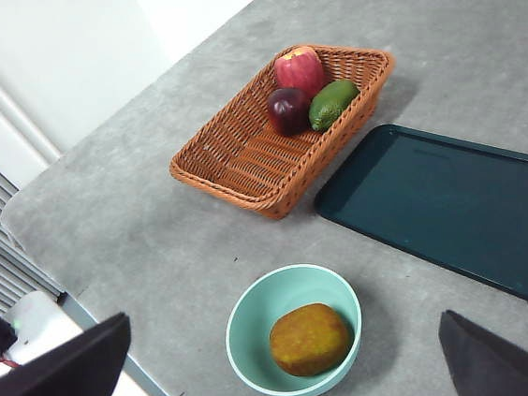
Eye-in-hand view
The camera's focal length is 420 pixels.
How wide is the yellow-brown fruit, for grasping purposes?
0.070 m.

Where along the depth axis is the flat dark green tray, counting from the camera?
0.445 m.

I'm trying to tell which is farther from the camera, the yellow-brown fruit or the dark red-purple fruit at pixel (286, 107).
The dark red-purple fruit.

